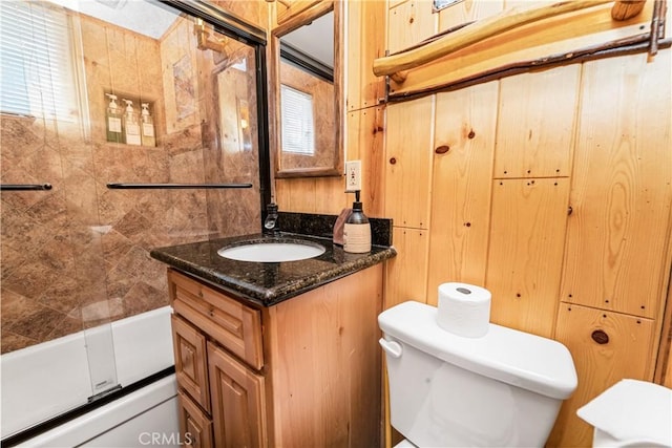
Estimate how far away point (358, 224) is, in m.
0.882
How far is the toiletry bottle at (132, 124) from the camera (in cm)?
160.3
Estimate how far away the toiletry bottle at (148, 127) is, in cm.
166.0
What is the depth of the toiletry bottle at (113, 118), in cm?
154.1
